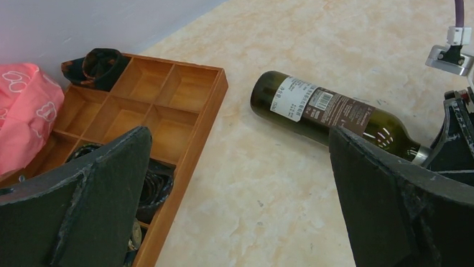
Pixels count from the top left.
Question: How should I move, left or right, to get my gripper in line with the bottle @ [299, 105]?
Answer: right

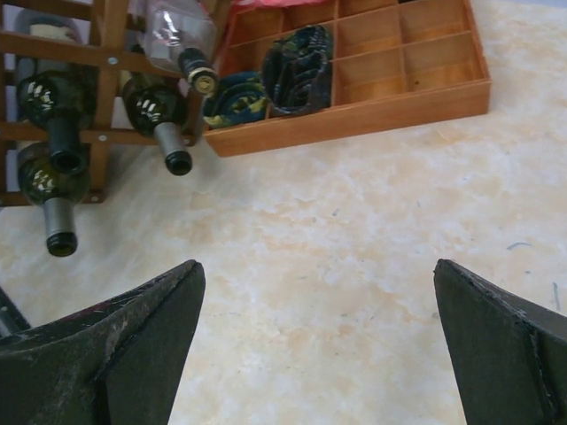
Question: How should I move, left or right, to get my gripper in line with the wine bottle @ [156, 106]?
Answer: left

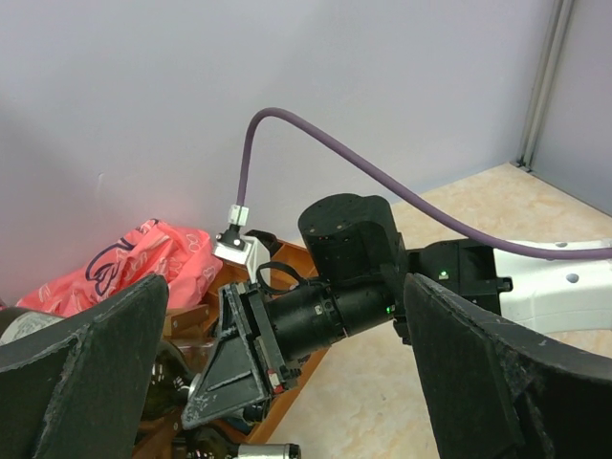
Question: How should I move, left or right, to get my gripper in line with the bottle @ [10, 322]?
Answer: left

